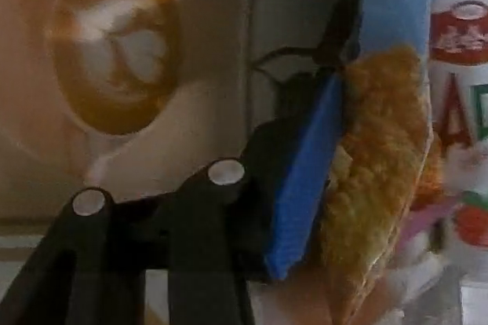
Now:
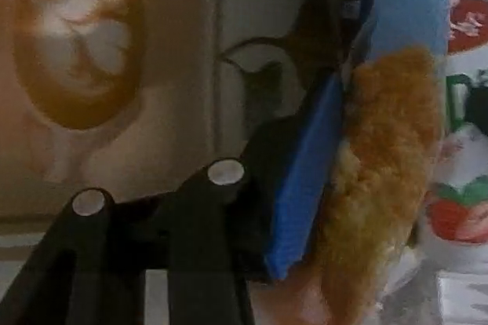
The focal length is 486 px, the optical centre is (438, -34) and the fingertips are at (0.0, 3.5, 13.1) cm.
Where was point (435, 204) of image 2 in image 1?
[461, 210]
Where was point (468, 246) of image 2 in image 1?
out of view
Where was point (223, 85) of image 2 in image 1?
[255, 94]
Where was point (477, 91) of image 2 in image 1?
out of view
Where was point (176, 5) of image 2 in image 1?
[209, 15]
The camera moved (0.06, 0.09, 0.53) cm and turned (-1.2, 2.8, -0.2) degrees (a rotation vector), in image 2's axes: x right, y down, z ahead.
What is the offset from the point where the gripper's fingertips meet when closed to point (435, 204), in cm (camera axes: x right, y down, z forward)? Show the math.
In image 1: (461, 210)
Lens distortion: too large to triangulate
Depth ≈ 21.2 cm
Right of the camera ≈ -0.2 cm
Down from the camera ≈ 11.3 cm
From the fingertips = (right, down, depth) − fingertips = (-0.2, 11.3, 21.2) − (0.0, 3.5, 13.1) = (-0.2, 7.8, 8.1) cm
Would closing now pinch that exact spot? no
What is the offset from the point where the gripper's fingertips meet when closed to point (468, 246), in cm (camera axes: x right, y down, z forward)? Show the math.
In image 1: out of view, so can't triangulate
Depth ≈ 21.1 cm
Right of the camera ≈ 1.5 cm
Down from the camera ≈ 13.8 cm
From the fingertips = (right, down, depth) − fingertips = (1.5, 13.8, 21.1) − (0.0, 3.5, 13.1) = (1.5, 10.3, 8.0) cm
Would closing now pinch that exact spot? no
